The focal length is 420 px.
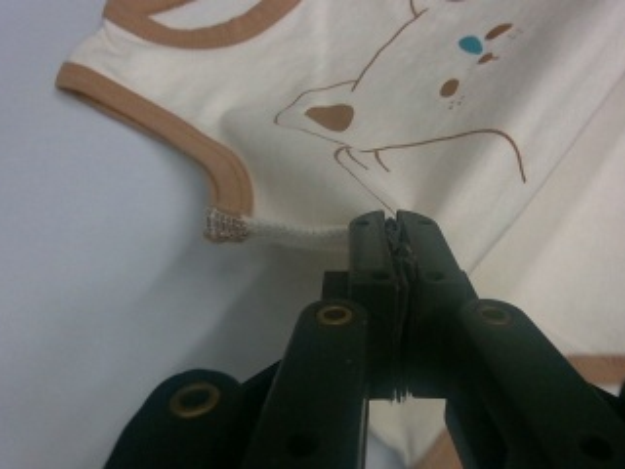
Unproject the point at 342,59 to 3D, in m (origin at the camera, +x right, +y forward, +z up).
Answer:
(0.015, 0.209, 0.087)

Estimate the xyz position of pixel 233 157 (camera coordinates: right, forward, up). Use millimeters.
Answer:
(-34, 187, 34)

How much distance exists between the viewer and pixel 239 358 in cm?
16.0

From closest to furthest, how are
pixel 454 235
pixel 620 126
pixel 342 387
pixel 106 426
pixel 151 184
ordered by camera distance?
1. pixel 342 387
2. pixel 454 235
3. pixel 106 426
4. pixel 151 184
5. pixel 620 126

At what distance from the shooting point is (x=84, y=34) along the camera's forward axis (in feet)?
0.71

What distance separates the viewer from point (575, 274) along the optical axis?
0.17 m

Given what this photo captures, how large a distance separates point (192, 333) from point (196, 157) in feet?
0.25

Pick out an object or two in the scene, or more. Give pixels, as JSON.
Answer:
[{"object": "bodysuit", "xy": [405, 108]}]

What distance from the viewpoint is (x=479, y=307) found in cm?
7.1

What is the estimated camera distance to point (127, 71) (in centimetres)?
20.9

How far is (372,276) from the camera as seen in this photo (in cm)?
8.2

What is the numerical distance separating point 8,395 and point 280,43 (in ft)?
0.62

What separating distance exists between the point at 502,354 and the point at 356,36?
0.644 ft

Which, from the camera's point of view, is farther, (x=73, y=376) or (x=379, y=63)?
(x=379, y=63)

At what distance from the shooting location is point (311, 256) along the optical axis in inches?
6.90

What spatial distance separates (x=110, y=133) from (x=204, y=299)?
89 millimetres

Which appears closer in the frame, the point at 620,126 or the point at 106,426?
the point at 106,426

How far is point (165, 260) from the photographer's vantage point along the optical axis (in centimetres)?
17.4
